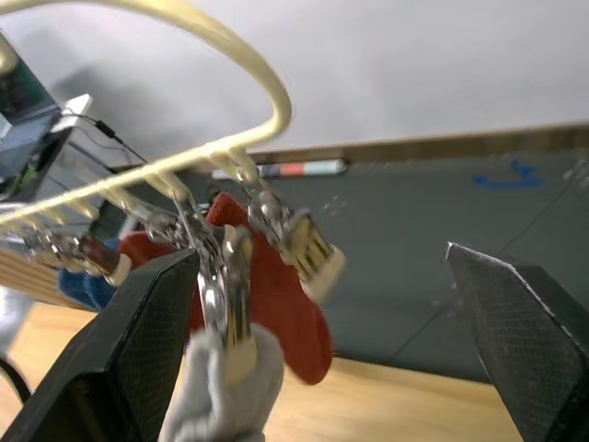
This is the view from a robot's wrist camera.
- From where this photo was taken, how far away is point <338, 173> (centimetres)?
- Approximately 123.5cm.
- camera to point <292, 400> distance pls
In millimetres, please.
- Approximately 333mm.
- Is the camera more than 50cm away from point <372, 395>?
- Nope.
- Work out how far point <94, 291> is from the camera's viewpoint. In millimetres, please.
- Approximately 255mm.
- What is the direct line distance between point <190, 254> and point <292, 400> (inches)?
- Approximately 11.3in.
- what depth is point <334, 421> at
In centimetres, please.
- Approximately 30.8cm.
